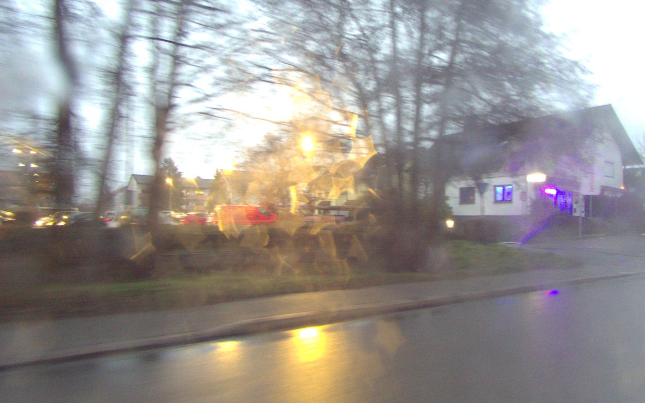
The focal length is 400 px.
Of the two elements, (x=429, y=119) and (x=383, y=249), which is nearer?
(x=429, y=119)

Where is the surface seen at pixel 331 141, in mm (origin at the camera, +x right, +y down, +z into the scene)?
(378, -2443, 17009)

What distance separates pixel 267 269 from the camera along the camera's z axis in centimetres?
1290

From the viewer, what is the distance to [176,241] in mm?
13093

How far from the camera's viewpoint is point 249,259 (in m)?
13.5

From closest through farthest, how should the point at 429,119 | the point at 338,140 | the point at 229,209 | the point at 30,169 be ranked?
the point at 30,169 → the point at 429,119 → the point at 338,140 → the point at 229,209

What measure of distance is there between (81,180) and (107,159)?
0.68 meters

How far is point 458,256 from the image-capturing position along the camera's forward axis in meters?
14.8

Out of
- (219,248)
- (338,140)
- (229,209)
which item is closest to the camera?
(219,248)

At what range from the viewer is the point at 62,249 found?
7710 millimetres

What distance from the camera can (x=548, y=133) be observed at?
1058 cm

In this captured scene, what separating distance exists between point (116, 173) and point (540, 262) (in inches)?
469

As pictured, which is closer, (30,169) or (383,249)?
(30,169)

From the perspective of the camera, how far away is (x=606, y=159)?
3825 cm

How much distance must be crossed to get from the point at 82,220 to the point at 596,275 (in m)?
12.5

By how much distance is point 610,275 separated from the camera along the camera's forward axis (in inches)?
432

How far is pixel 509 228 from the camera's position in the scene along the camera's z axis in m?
29.8

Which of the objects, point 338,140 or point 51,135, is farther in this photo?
point 338,140

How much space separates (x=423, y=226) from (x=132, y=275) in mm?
9732

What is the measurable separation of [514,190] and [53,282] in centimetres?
2941

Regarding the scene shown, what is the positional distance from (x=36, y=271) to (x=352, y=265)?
30.3 ft

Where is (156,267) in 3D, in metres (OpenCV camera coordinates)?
(-3.60, 1.37, 8.47)

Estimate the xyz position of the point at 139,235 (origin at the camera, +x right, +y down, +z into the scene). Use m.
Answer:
(-3.99, 0.72, 8.55)
